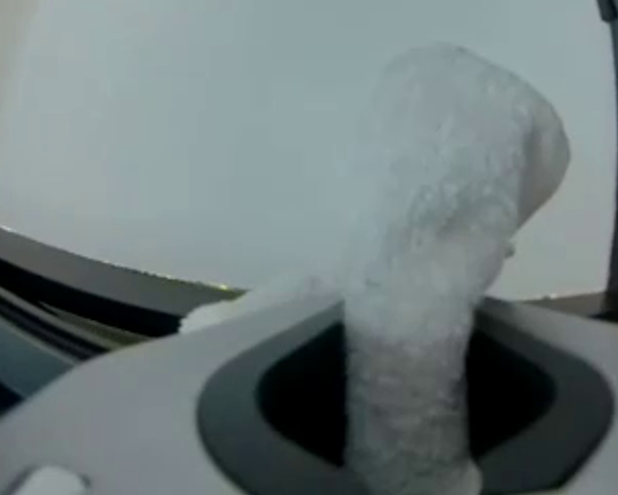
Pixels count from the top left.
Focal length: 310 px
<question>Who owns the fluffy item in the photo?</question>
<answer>Can't tell from the photo.</answer>
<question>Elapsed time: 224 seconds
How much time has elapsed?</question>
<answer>The elapsed time is 224 seconds.</answer>
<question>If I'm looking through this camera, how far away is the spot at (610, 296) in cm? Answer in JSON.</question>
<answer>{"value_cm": 22.1}</answer>
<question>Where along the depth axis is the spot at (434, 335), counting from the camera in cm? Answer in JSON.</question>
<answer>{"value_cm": 8.5}</answer>
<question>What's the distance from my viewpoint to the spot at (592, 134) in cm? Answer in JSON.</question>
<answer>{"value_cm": 20.0}</answer>
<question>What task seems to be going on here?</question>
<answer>Handling a white cloth.</answer>
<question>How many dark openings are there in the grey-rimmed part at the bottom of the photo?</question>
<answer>There is one dark opening, partly covered by the white fabric.</answer>
